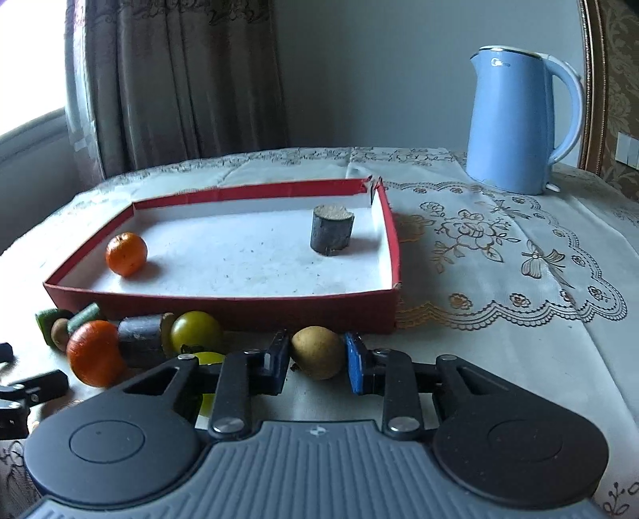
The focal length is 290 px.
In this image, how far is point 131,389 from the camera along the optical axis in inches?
2.70

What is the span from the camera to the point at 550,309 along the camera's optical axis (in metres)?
0.176

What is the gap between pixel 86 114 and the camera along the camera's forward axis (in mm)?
591

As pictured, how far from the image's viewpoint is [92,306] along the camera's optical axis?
17.2cm

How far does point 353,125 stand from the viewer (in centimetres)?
111.0

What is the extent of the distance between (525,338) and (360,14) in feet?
4.006

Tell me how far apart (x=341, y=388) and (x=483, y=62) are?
1.588 feet

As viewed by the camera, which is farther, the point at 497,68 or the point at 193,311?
the point at 497,68

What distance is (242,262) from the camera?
0.841 feet

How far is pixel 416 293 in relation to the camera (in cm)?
21.0

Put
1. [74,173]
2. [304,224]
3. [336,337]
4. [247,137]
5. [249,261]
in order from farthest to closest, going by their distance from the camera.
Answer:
1. [247,137]
2. [74,173]
3. [304,224]
4. [249,261]
5. [336,337]

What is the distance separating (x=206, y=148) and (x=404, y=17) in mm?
885

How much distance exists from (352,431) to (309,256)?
0.207 metres

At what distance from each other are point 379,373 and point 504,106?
17.31 inches

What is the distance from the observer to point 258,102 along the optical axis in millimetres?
1138

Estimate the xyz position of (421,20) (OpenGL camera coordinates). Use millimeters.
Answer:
(376, 882, -758)

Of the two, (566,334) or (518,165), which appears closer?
(566,334)

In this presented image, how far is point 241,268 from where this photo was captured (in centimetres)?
24.9

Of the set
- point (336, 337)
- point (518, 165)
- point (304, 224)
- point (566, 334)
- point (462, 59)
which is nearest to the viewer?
point (336, 337)

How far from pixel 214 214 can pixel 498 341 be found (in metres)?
0.316

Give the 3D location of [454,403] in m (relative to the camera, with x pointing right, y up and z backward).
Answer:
(0.035, -0.035, -0.065)

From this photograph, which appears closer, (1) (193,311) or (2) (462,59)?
(1) (193,311)

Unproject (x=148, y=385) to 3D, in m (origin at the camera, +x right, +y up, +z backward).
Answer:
(-0.050, -0.036, -0.074)
